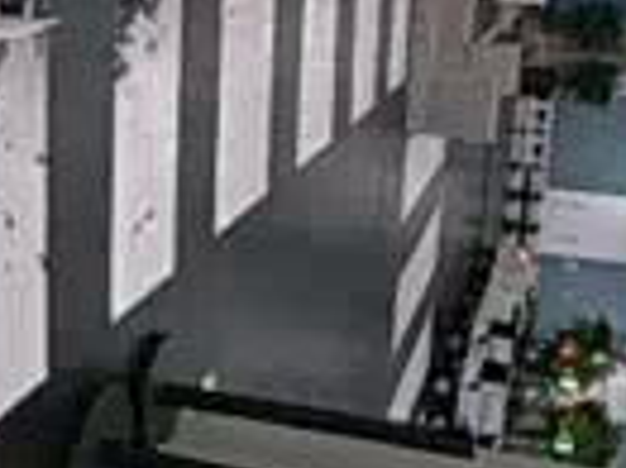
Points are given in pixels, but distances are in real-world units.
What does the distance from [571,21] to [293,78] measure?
10.501 m

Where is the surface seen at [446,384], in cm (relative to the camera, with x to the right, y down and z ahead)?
(116.5, 129.9, 951.7)

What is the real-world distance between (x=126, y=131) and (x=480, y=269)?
34.702ft

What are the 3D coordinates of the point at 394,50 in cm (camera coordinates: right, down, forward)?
(46.1, -106.7, 592.5)

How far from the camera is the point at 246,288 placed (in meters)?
3.698

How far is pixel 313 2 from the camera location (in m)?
4.079

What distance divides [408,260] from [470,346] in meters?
2.643

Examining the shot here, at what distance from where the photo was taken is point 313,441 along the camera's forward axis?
3201 millimetres

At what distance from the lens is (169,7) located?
2664 millimetres

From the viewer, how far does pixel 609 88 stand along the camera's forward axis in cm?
1357.6

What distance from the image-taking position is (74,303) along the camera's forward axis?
2.392 metres

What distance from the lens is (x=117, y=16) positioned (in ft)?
7.808

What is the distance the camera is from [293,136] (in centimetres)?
403.3

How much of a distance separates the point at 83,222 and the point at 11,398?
431 mm

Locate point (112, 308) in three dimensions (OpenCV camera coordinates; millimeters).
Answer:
(-505, 180, 2615)

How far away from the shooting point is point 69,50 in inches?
85.89

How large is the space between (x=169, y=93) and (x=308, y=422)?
951 mm
